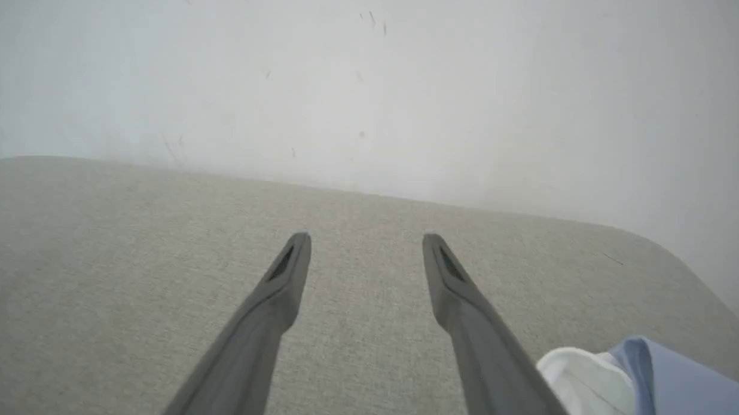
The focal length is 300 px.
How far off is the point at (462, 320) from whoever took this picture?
7.4cm.
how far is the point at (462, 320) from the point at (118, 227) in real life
35.6cm.
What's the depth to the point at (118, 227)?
29.4cm.
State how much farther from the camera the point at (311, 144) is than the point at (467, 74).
10.3cm.
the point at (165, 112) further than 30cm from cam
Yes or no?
Yes.
